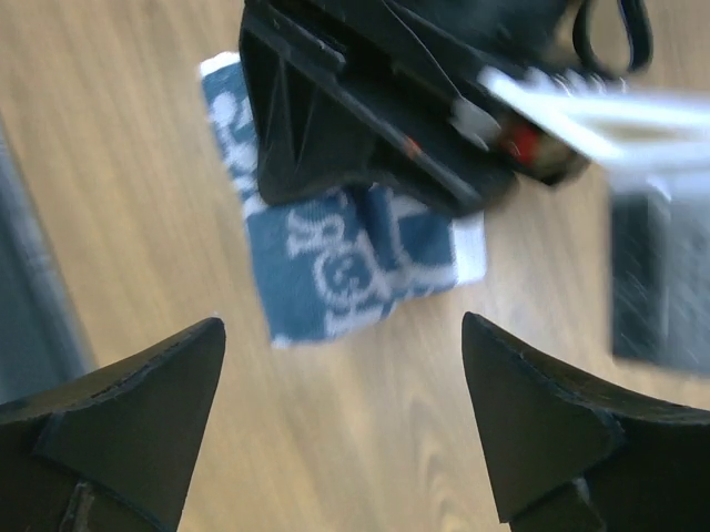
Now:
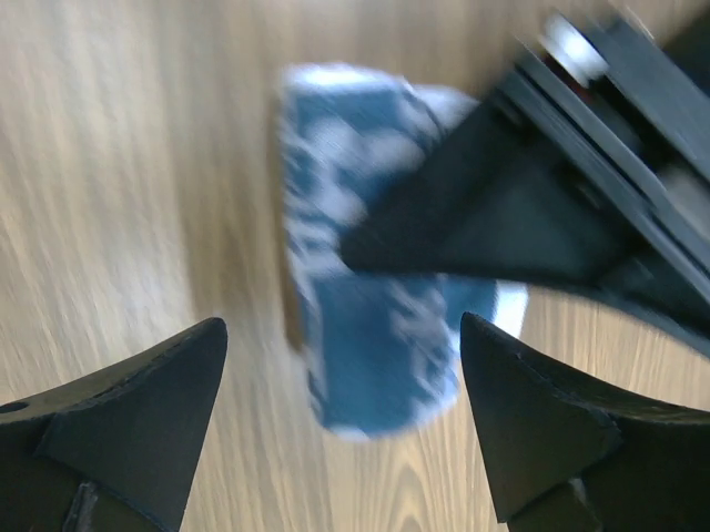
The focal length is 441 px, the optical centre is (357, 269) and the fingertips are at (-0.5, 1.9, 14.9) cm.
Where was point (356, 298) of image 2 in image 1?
[274, 225]
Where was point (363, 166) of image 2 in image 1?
[244, 120]
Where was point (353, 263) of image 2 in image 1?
[268, 198]
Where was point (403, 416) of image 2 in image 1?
[317, 327]
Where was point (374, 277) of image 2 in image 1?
[282, 205]
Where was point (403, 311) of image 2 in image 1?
[302, 235]
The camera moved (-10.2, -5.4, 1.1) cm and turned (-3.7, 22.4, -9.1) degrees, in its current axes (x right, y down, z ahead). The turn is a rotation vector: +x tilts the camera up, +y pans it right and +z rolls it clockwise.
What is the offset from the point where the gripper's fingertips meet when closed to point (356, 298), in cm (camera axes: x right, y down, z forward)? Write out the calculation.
In image 1: (274, 225)
Lens distortion: small
Corrected for the turn = (274, 225) rotated by (3.7, -22.4, 9.1) degrees = (82, 155)
Shift in x = 82 - 356 = -274 px
Pixels from centre = 82 - 357 = -275 px
Depth = (focal length × move right - pixels from centre × move ahead) / shift = (441 × (-10.2) - (-275) × 1.1) / (-274) = (-4498.2 - (-302.5)) / (-274) = -4195.7 / (-274) = 15.3 cm
Right of the camera = (x - centre x) × depth / focal length = (356 - 357) × 15.3 / 441 = 0.0 cm
Down from the camera = (y - centre y) × depth / focal length = (298 - 269) × 15.3 / 441 = 1.0 cm
From the fingertips = (right, down, depth) - fingertips = (0.0, 1.0, 15.3) - (-0.5, 1.9, 14.9) = (0.5, -0.9, 0.4) cm
Between the fingers? maybe
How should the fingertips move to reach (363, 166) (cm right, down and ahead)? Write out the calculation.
In image 1: (244, 120)
Lens distortion: small
Corrected for the turn = (244, 120) rotated by (3.7, -22.4, 9.1) degrees = (58, 18)
Shift in x = 58 - 363 = -305 px
Pixels from centre = 58 - 357 = -299 px
Depth = (focal length × move right - pixels from centre × move ahead) / shift = (441 × (-10.2) - (-299) × 1.1) / (-305) = (-4498.2 - (-328.9)) / (-305) = -4169.3 / (-305) = 13.7 cm
Right of the camera = (x - centre x) × depth / focal length = (363 - 357) × 13.7 / 441 = 0.2 cm
Down from the camera = (y - centre y) × depth / focal length = (166 - 269) × 13.7 / 441 = -3.2 cm
From the fingertips = (right, down, depth) - fingertips = (0.2, -3.2, 13.7) - (-0.5, 1.9, 14.9) = (0.7, -5.1, -1.2) cm
Between the fingers? no
